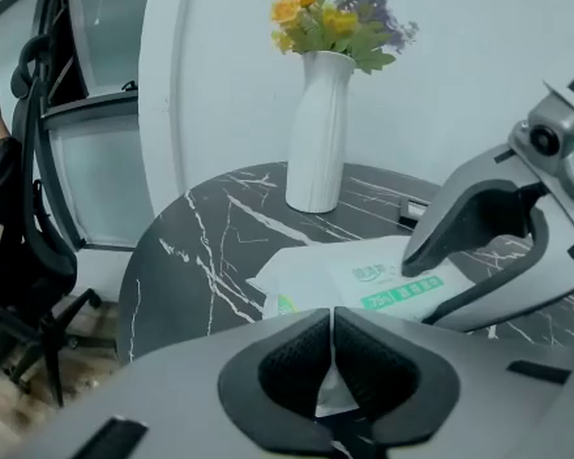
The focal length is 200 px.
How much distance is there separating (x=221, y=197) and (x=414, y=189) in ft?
1.61

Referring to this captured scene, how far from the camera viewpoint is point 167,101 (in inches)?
19.31

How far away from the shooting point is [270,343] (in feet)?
0.25

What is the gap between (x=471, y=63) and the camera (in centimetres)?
36.4

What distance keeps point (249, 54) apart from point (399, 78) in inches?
19.93

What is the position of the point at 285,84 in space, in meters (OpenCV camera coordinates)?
(-0.024, -0.445, 0.524)

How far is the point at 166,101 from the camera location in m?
0.49

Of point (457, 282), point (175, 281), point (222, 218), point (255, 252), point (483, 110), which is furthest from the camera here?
point (483, 110)

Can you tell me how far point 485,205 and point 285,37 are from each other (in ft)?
1.04

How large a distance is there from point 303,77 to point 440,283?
65.1cm

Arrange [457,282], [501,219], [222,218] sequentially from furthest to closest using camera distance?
[222,218] → [457,282] → [501,219]

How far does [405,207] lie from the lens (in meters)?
0.34

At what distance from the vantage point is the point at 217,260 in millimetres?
222

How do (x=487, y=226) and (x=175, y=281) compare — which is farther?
(x=175, y=281)

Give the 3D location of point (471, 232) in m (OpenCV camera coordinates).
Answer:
(0.129, 0.004, 0.102)

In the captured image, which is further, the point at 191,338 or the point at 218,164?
the point at 218,164

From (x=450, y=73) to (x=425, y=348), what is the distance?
0.94 m

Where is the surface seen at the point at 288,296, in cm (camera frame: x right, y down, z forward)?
(0.0, 4.5, 13.0)

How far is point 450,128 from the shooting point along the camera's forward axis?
539 mm

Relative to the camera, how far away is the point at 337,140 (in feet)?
0.87

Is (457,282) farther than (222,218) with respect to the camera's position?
No

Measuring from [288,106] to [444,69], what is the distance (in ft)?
2.03

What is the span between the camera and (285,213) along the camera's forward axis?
0.32 m
